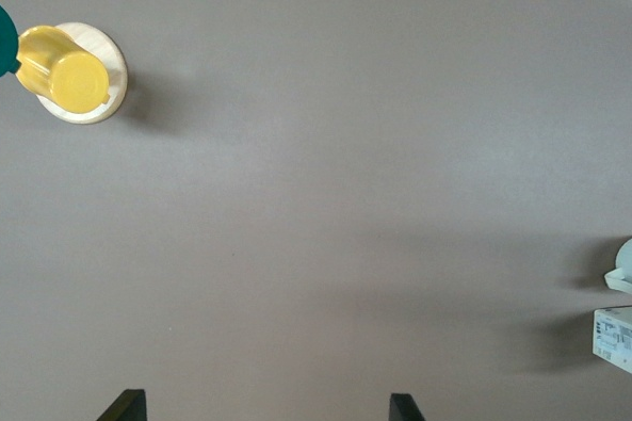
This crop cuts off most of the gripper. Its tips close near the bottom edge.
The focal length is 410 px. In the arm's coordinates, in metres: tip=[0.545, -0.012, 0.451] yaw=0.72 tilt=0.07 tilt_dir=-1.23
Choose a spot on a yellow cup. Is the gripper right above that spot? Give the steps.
Yellow cup: pixel (64, 76)
Going straight down, the gripper lands at: (295, 256)
Error right in the picture ≈ -0.235 m
Error up in the picture ≈ 0.216 m
Picture right, in the arm's axes = (cos(yaw), sin(yaw)) = (cos(0.72), sin(0.72)) = (0.752, 0.659)
Picture up, in the arm's axes = (-sin(yaw), cos(yaw)) = (-0.659, 0.752)
Move = error right × picture right + error up × picture up = -0.235 × (0.752, 0.659) + 0.216 × (-0.659, 0.752) = (-0.319, 0.008) m
Goal = tip + move = (0.545, -0.012) + (-0.319, 0.008) = (0.226, -0.004) m
Length of the move = √((-0.319)² + 0.008²) = 0.319 m
Lined up (within 0.02 m)? 0.319 ≥ 0.02, so no
